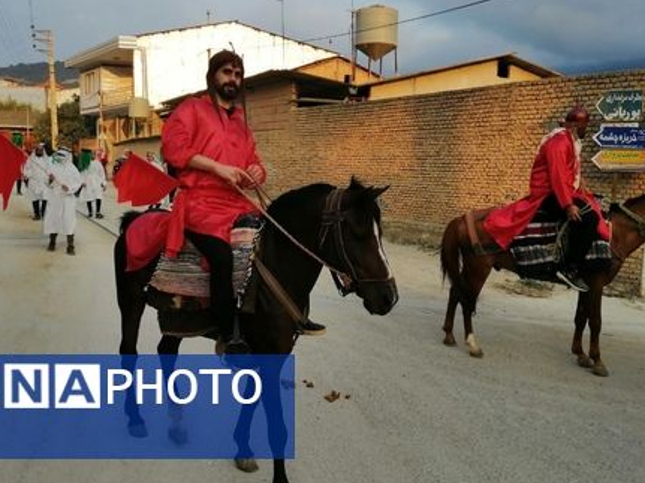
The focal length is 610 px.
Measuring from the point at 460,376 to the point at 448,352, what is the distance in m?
0.80

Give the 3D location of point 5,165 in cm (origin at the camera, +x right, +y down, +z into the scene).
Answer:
(-256, -62, 490)

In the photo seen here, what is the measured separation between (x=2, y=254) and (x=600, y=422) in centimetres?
1023

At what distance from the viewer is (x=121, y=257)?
423 cm

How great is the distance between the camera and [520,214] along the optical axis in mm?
6365

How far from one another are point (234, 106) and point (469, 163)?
10.2 meters

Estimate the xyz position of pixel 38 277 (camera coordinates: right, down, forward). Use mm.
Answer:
(-4359, 550, 9286)

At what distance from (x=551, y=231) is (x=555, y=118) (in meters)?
5.84

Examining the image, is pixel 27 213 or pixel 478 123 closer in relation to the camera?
pixel 478 123

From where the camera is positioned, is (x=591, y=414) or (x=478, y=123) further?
(x=478, y=123)

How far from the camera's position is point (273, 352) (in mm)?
3394

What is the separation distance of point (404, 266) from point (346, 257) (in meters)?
8.92

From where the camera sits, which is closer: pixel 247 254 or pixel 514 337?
pixel 247 254

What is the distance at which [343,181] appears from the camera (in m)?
17.1

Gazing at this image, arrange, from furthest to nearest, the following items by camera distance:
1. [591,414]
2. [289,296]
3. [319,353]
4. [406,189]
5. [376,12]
[376,12] → [406,189] → [319,353] → [591,414] → [289,296]

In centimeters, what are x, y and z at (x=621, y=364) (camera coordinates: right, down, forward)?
(315, 129, 638)

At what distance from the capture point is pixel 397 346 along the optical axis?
6.64 m

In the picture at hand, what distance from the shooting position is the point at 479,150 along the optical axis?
1288cm

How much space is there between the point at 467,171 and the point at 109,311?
8.51m

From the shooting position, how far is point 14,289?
839 cm

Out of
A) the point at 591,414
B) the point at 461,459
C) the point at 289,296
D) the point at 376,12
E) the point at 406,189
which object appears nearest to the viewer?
the point at 289,296

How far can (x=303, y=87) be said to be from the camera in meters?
20.8

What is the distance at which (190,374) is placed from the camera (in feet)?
17.4
